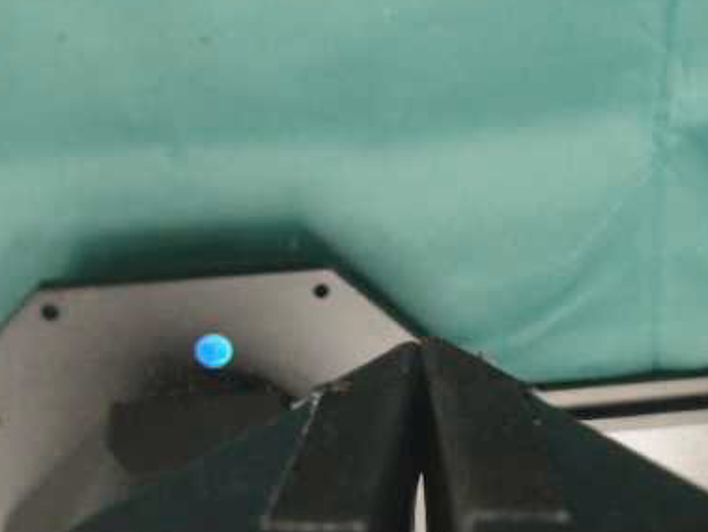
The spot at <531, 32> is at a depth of 0.332 m.
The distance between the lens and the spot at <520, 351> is 0.369 m.
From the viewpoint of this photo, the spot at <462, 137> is 0.341 m away.
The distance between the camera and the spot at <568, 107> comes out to 0.341 m.
